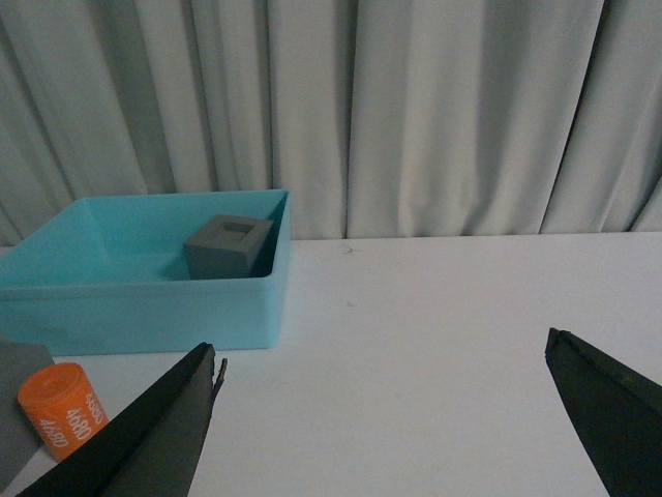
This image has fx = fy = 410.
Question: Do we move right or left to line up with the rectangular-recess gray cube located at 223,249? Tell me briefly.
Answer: Confirmed: left.

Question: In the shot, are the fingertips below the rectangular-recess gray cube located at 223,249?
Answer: Yes.

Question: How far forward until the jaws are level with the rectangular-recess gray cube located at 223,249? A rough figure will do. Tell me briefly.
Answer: Looks like 0.36 m.

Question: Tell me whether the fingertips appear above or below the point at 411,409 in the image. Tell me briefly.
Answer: In the image, the fingertips are above the point at 411,409.

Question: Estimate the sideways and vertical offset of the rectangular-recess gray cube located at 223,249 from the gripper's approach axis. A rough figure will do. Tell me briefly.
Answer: You'd move 0.14 m to the left and 0.18 m down.

